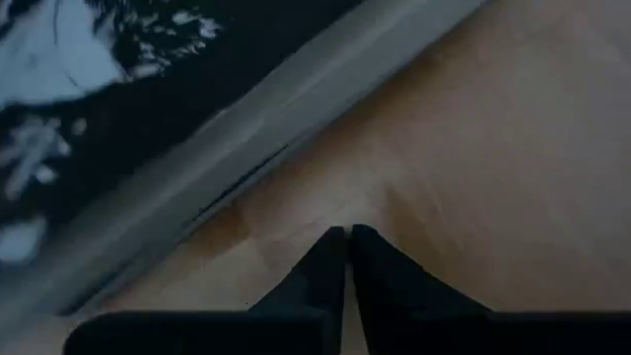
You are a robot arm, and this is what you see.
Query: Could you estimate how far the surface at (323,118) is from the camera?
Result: 0.113 meters
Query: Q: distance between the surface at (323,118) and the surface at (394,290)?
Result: 0.067 meters
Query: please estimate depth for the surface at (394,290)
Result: 0.062 meters
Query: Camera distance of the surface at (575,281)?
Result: 0.094 meters
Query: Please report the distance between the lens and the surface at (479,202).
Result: 0.103 meters
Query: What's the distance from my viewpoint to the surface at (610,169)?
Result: 0.096 meters
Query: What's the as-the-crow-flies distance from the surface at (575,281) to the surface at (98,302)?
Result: 0.163 meters
